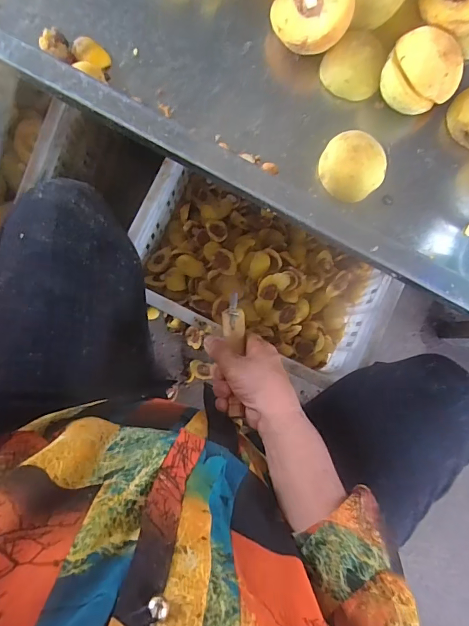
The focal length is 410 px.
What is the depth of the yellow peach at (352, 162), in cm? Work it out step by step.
Opposite edges: (351, 130), (351, 203)
Actual size: about 7.2 cm
Size in the image = 203 - 130 = 73 px
Distance = focal length * actual size / size in the image = 410 * 7.2 / 73 = 40.4 cm
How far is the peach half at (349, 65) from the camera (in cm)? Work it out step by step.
Opposite edges: (351, 30), (351, 102)
Actual size: about 7.2 cm
Size in the image = 102 - 30 = 72 px
Distance = focal length * actual size / size in the image = 410 * 7.2 / 72 = 41.0 cm
